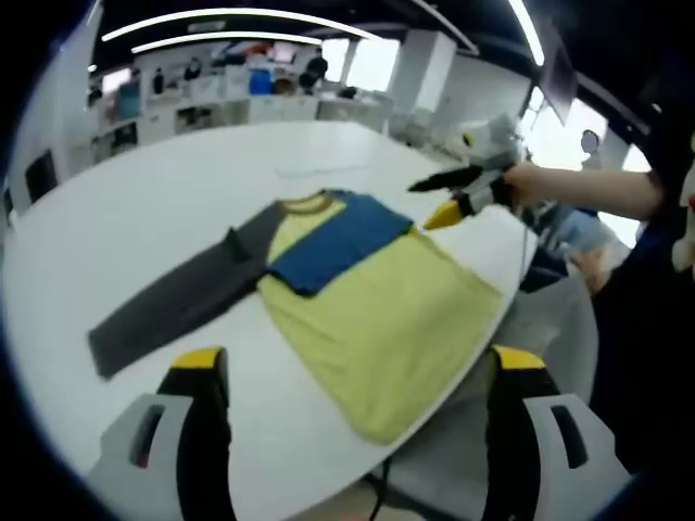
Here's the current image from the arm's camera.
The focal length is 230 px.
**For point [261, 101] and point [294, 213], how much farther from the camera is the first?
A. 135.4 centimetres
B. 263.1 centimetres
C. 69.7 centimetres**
A.

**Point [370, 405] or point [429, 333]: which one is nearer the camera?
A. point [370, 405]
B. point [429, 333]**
A.

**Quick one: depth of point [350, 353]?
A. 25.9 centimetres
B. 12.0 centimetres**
A.

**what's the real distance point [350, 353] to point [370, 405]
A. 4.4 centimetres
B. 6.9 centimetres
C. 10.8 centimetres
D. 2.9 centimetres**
B.

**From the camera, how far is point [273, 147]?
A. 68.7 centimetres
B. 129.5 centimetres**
A.

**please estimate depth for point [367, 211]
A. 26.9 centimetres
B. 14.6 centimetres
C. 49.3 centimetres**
C.

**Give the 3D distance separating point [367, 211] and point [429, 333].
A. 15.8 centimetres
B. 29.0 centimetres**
B.

